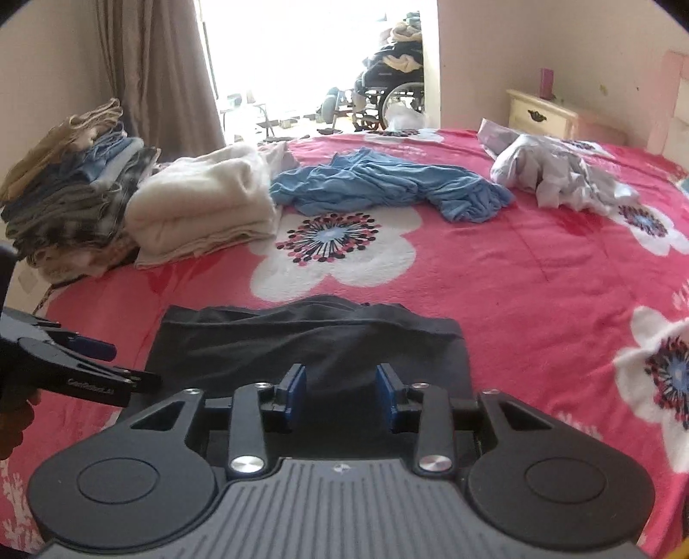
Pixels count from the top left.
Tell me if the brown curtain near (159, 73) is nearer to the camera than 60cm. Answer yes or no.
No.
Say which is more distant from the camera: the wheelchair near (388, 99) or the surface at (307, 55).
The surface at (307, 55).
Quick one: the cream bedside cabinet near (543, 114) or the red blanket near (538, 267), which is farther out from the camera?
The cream bedside cabinet.
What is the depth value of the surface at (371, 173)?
46.0cm.
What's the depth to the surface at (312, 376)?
20.6cm.
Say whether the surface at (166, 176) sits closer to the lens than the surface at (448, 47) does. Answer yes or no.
Yes.
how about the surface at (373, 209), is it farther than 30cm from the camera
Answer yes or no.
Yes.
